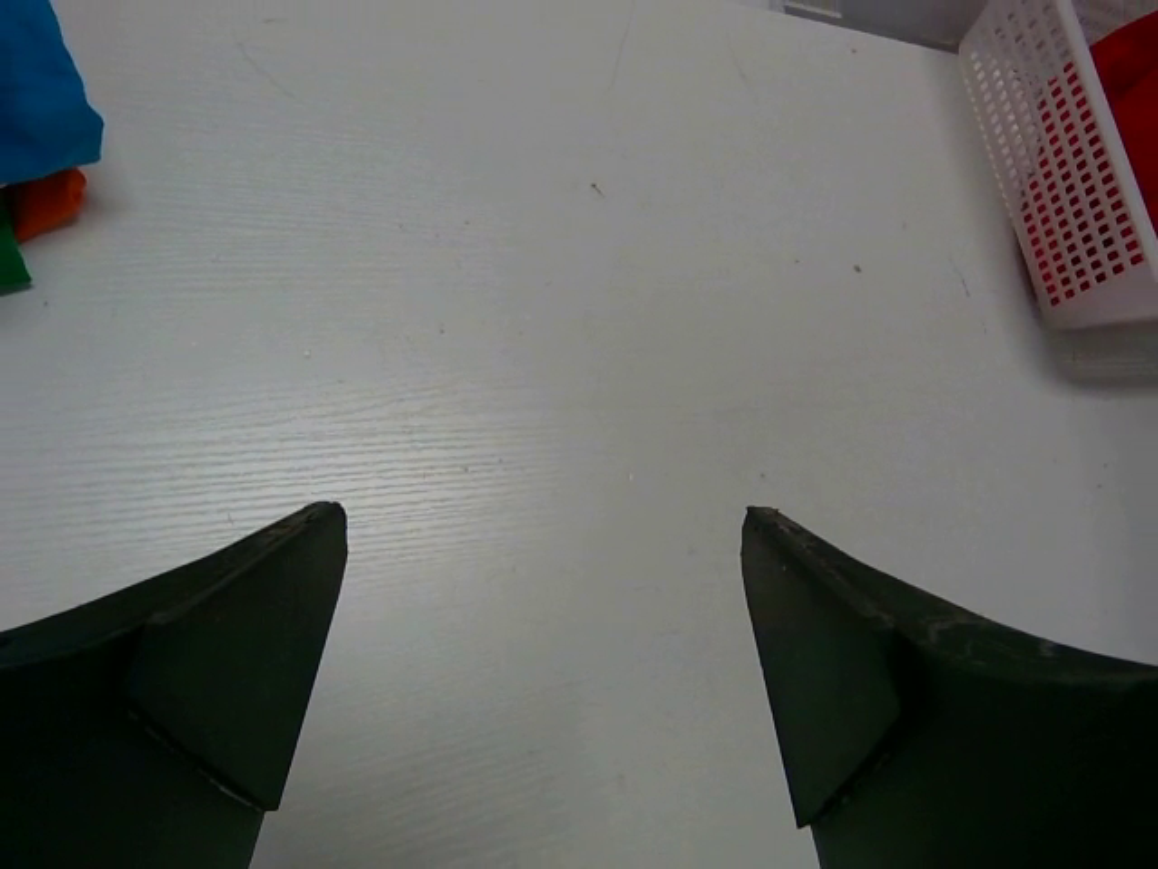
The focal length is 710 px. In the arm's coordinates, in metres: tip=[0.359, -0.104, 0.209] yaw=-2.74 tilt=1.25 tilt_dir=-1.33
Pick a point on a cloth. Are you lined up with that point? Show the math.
Cloth: at (49, 127)
Where the gripper would land if it went straight down: (375, 606)
Error right in the picture ~ -0.146 m
Error up in the picture ~ 0.164 m
Picture right, in the arm's axes = (cos(yaw), sin(yaw)) = (cos(-2.74), sin(-2.74)) = (-0.920, -0.391)
Picture up, in the arm's axes = (-sin(yaw), cos(yaw)) = (0.391, -0.920)
Move = error right * picture right + error up * picture up = -0.146 * (-0.920, -0.391) + 0.164 * (0.391, -0.920) = (0.198, -0.094) m
Goal = tip + move = (0.359, -0.104) + (0.198, -0.094) = (0.557, -0.198) m
Distance to move = sqrt(0.198**2 + (-0.094)**2) = 0.219 m
Lined up (within 0.02 m)? 0.219 >= 0.02, so no
